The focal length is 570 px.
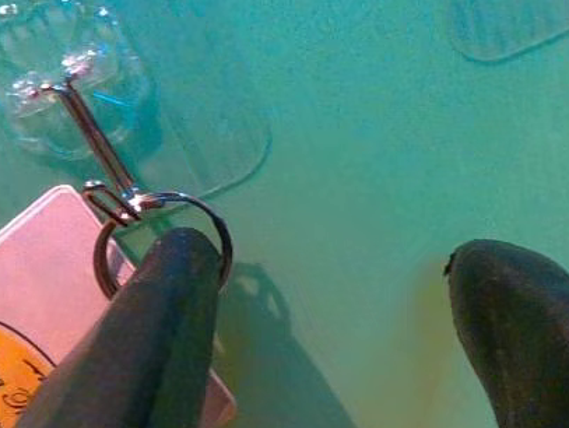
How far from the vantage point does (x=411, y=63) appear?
10.8cm

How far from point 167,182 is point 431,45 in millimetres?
56

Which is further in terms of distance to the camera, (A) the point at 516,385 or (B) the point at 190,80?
(B) the point at 190,80

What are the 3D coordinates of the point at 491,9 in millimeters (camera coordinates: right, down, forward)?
(39, -39, 106)

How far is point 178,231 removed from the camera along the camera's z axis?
10.1 cm

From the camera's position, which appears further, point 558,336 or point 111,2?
point 111,2

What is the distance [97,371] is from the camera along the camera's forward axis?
0.06 m

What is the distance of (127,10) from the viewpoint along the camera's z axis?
10.0cm

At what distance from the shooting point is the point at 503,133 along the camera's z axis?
4.42 inches

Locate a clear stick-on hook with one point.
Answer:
(78,113)

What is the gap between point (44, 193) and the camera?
0.10 metres

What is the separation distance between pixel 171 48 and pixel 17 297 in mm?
52

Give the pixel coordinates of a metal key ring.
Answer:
(224,221)

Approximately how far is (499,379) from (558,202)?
0.05 metres

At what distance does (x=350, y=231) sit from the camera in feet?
0.37

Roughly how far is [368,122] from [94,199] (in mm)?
53

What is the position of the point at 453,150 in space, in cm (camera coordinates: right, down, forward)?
(3.4, -1.3, 11.2)

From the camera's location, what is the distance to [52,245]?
10.1cm
